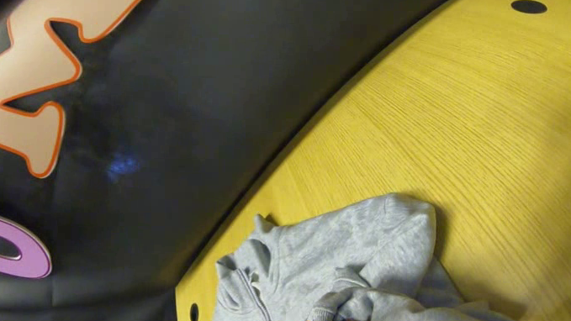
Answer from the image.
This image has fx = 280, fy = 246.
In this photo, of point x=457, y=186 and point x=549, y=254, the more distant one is point x=457, y=186.
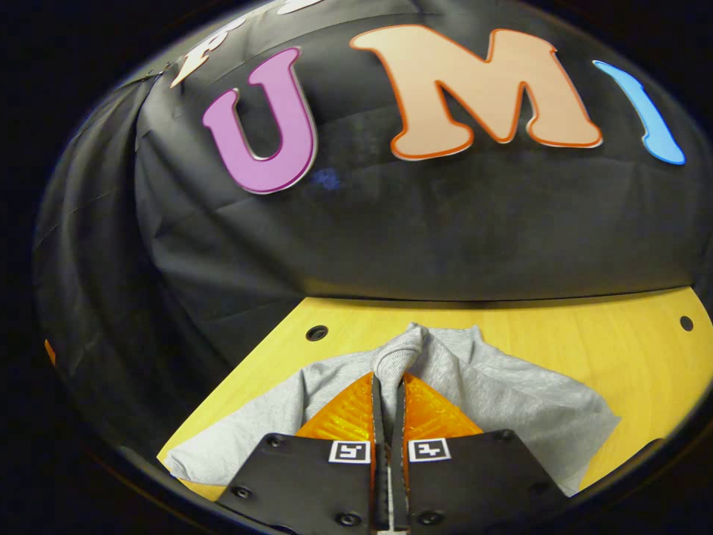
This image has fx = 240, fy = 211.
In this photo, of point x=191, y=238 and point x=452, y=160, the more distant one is point x=191, y=238.
